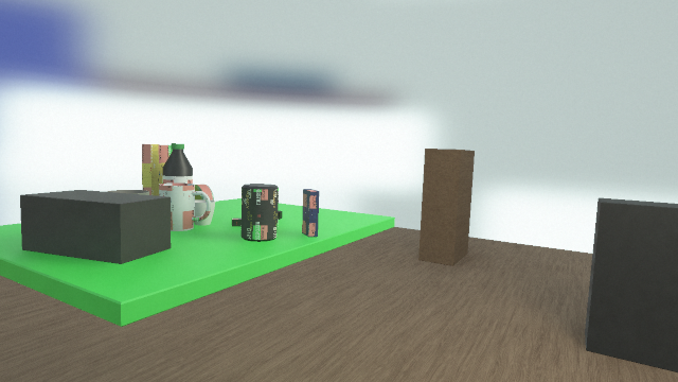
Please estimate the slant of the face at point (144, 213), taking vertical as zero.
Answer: 0°
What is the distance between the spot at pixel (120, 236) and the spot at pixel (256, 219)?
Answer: 248 millimeters
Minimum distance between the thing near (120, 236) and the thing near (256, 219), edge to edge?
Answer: 140 millimeters
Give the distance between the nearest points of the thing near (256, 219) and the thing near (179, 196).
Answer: 97 millimeters
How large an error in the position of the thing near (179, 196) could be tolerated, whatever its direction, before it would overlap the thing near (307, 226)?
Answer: 202 millimeters
